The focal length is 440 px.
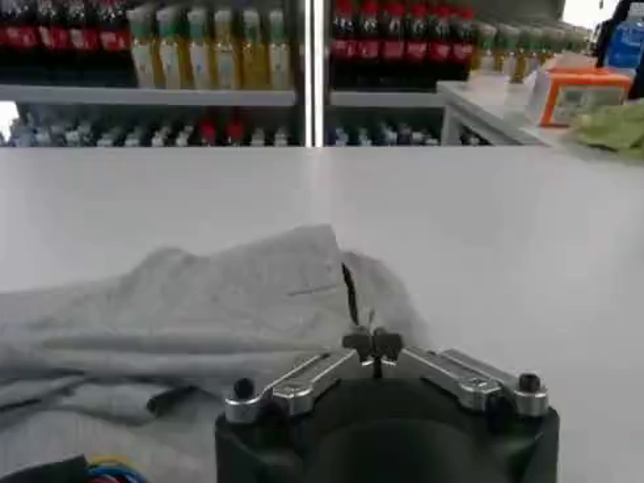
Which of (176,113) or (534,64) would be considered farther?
(176,113)

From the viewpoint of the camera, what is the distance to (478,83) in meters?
1.030

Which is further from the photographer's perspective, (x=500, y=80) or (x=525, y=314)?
(x=500, y=80)

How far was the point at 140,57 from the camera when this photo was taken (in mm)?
1213

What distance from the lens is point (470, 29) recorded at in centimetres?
124.4

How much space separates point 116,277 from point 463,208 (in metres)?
0.314

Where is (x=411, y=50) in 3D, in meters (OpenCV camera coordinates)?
(0.260, -0.554, 1.249)

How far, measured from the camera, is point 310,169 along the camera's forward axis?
0.511 m

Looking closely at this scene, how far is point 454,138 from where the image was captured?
1172mm

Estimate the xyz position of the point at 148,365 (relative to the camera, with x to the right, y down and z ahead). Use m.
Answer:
(-0.087, 0.063, 0.227)

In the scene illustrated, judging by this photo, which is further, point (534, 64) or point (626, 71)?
point (534, 64)

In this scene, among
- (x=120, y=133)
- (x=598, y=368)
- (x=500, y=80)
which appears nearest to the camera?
(x=598, y=368)

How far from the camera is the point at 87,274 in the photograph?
1.038ft

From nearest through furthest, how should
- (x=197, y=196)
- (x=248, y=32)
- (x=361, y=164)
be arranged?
(x=197, y=196) < (x=361, y=164) < (x=248, y=32)

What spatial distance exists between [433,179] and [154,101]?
100.3 centimetres

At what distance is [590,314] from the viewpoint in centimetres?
28.0

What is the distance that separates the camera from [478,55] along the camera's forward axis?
4.169 ft

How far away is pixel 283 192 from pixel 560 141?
48.6cm

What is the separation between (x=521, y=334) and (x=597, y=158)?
462mm

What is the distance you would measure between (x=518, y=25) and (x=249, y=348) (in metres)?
1.470

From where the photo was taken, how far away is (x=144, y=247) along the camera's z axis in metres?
0.351

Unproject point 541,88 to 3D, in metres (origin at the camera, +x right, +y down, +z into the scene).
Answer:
(0.391, -0.273, 0.744)

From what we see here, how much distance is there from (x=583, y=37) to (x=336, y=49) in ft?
2.570
